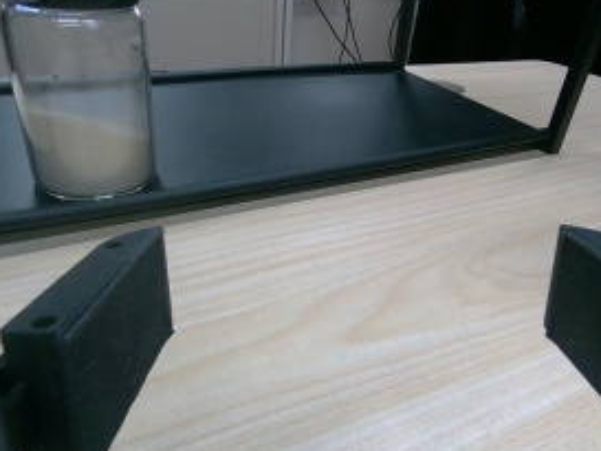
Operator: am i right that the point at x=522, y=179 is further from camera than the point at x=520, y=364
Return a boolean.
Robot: true
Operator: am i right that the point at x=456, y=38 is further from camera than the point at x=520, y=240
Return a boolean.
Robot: true
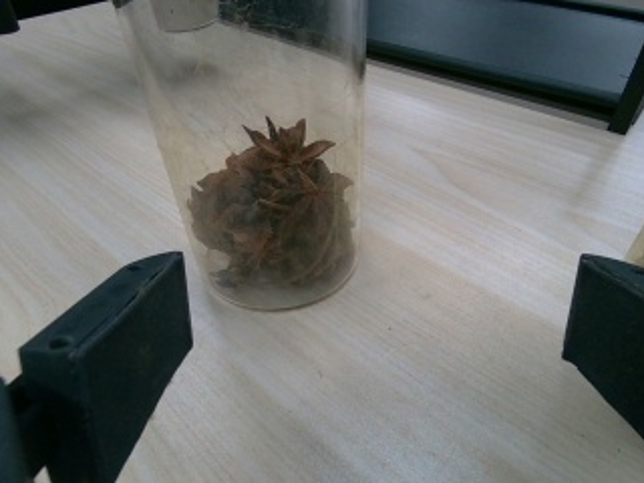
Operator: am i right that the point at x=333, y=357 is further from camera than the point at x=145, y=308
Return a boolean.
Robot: true
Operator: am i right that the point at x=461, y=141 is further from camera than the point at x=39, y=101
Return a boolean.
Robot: false
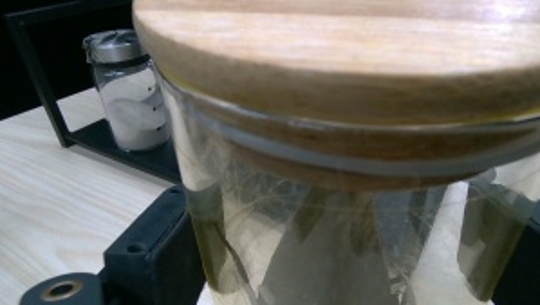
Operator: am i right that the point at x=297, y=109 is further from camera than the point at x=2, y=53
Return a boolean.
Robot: false
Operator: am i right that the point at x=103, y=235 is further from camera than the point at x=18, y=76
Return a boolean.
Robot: false
